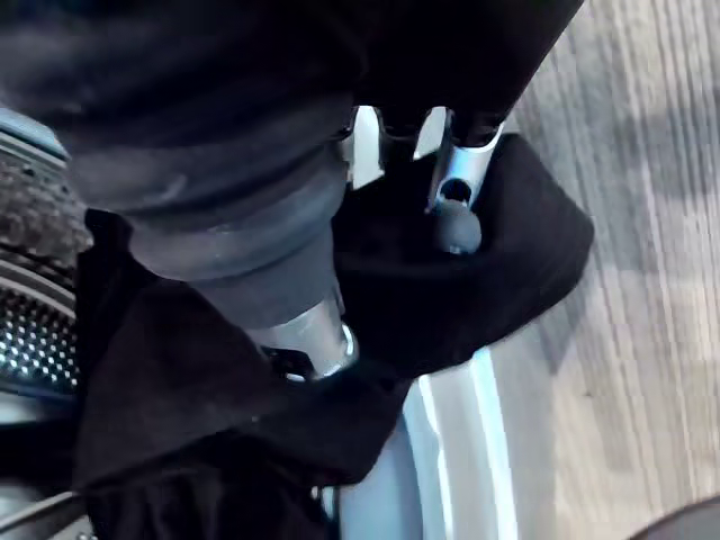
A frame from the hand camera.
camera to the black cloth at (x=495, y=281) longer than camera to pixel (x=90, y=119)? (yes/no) yes
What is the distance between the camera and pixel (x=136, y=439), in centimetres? I'd say 11.0 centimetres.
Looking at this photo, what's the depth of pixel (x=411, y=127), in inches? Estimated at 4.4 inches.
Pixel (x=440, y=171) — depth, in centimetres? I'd say 10.4 centimetres.
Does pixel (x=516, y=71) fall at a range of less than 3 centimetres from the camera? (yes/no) no
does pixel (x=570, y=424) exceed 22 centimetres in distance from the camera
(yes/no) yes
